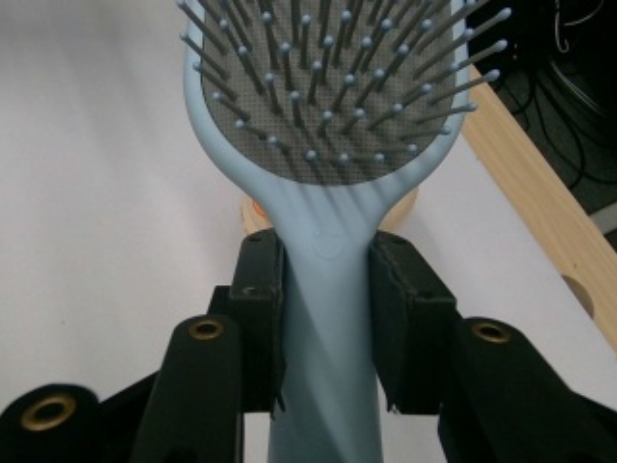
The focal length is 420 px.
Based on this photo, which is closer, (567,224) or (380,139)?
(380,139)

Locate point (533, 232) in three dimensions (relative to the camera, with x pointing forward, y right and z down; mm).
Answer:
(407, 210, 1)

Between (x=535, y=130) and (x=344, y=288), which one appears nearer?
(x=344, y=288)

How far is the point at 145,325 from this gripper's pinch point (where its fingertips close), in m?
0.202

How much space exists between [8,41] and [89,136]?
117 mm

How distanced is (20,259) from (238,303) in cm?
26.9

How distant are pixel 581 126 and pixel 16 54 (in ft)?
5.438

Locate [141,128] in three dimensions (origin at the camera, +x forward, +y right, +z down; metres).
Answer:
(0.331, -0.136, -0.084)

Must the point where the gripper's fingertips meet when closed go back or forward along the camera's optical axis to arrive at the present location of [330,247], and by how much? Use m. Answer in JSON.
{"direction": "back", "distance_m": 0.018}

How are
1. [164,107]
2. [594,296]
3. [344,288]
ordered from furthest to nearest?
[594,296] > [164,107] > [344,288]

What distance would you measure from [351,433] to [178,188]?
0.269 m

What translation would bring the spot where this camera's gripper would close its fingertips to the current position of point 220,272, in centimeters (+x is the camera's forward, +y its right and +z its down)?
(18.6, -6.5, 2.3)

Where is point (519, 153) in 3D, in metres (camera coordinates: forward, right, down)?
(0.445, 0.217, -0.081)

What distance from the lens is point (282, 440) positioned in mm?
86

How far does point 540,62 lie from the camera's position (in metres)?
1.496

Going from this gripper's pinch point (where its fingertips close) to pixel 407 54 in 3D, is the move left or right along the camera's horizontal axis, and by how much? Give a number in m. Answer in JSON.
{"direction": "right", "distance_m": 0.020}

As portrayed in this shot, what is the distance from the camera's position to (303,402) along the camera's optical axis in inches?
3.36

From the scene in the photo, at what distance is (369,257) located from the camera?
9.6 cm

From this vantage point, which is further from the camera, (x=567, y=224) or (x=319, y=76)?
(x=567, y=224)

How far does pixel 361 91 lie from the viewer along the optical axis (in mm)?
96

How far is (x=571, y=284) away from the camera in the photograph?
39.3 cm

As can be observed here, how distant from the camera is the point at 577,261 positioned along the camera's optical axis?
0.405m

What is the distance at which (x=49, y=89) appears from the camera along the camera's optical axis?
325mm

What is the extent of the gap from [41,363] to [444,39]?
0.914 feet

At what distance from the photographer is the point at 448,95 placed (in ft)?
0.316

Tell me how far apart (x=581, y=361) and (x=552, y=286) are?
6.1cm

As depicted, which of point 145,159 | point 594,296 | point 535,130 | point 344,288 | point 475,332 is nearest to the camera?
point 475,332
